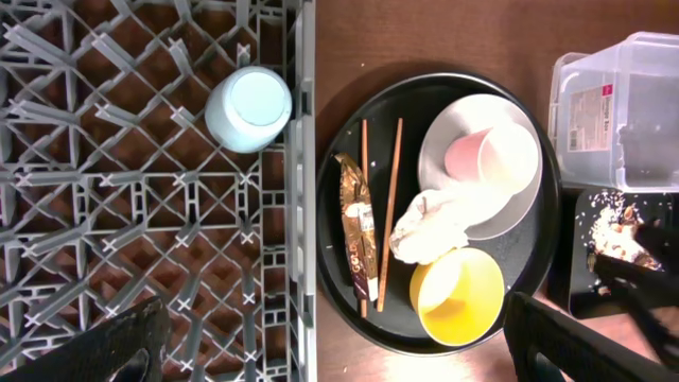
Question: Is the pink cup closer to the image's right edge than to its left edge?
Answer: Yes.

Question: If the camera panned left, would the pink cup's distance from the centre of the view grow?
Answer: Yes.

